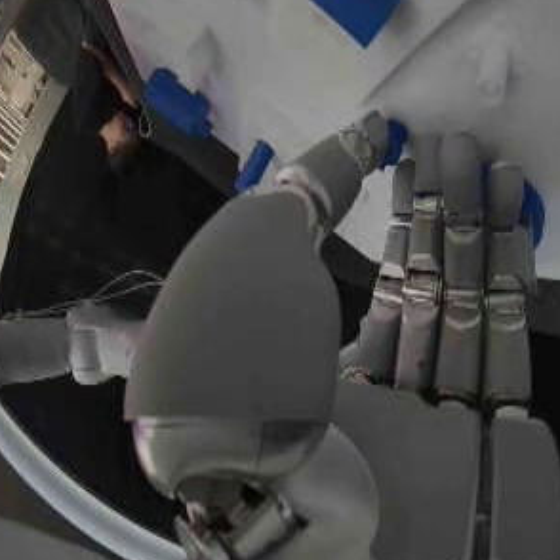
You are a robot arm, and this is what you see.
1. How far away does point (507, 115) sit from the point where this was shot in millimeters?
Roughly 62 millimeters
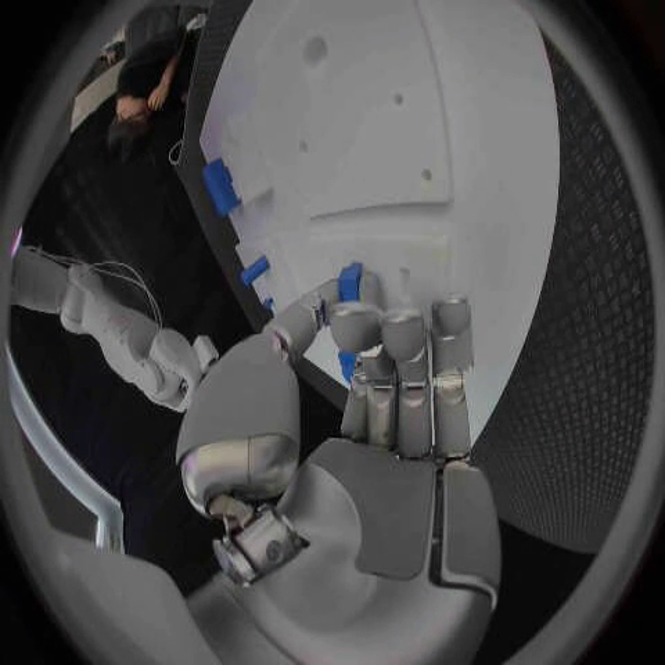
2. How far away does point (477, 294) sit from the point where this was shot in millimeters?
Roughly 90 millimeters
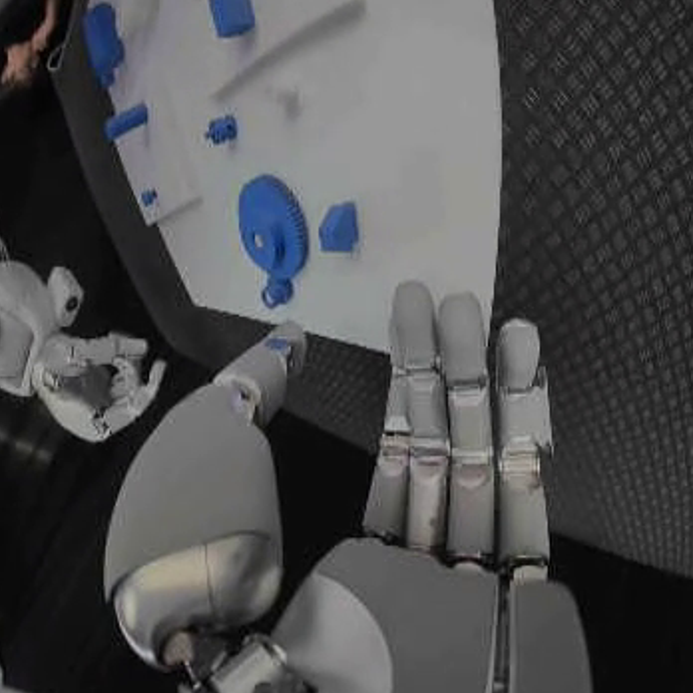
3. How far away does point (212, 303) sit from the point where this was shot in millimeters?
Roughly 316 millimeters
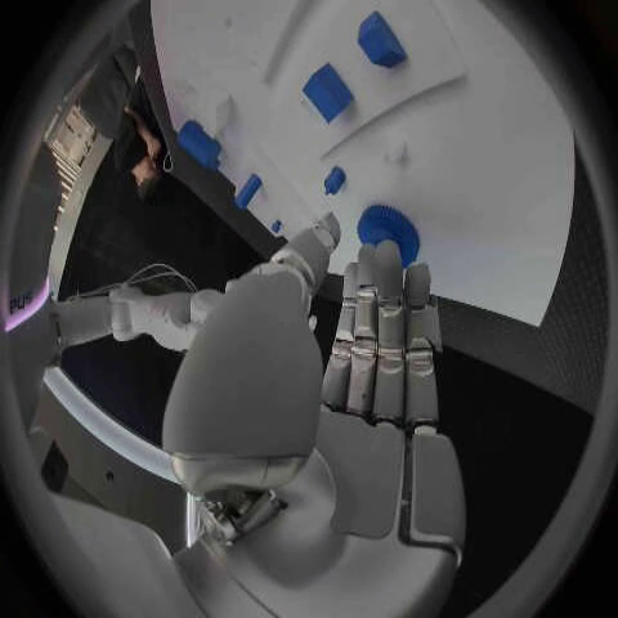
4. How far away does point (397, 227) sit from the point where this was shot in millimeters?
Roughly 130 millimeters
